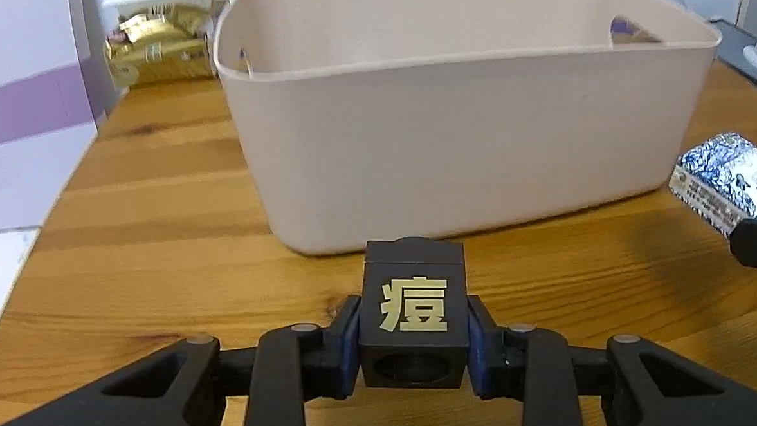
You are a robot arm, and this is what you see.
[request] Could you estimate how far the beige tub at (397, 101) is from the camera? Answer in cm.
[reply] Around 20 centimetres.
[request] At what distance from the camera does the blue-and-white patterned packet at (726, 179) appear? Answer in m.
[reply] About 0.17 metres.
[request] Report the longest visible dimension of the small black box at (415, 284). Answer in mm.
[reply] Somewhere around 46 millimetres.
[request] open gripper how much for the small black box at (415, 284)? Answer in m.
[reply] I'd put it at 0.03 metres.
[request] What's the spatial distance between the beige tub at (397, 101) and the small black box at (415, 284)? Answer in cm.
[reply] That's roughly 9 centimetres.
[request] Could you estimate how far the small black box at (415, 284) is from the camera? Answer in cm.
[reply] The camera is 14 centimetres from the small black box at (415, 284).
